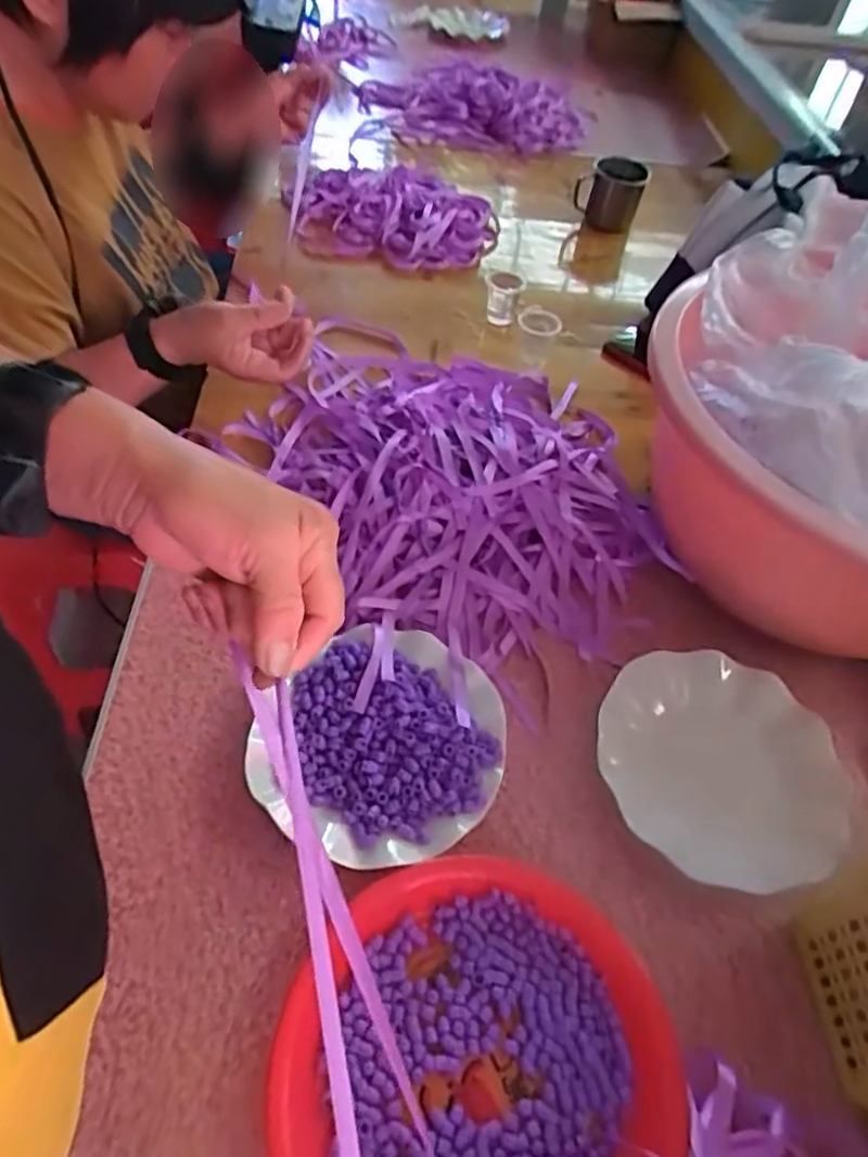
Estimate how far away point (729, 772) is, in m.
0.522
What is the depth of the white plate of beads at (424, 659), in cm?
51.1
